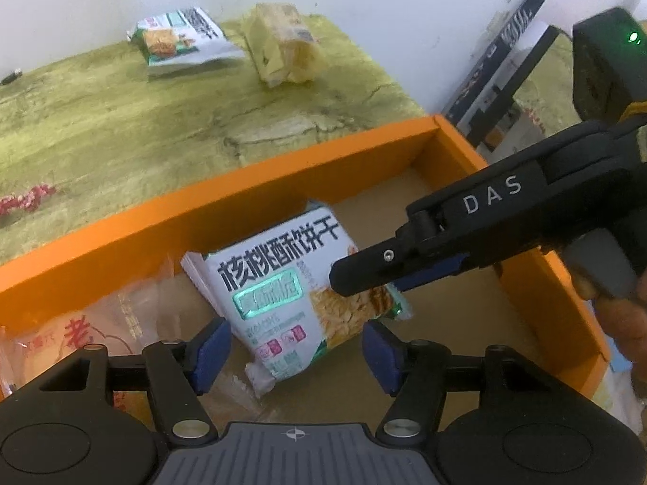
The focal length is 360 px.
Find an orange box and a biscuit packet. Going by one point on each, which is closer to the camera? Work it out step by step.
Orange box: pixel (64, 275), depth ~ 15.4 cm
Biscuit packet: pixel (268, 282), depth ~ 18.3 cm
Depths: 15.4 < 18.3
Closer to the camera: orange box
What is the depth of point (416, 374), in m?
0.082
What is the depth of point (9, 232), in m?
0.197
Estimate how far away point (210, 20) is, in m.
0.309
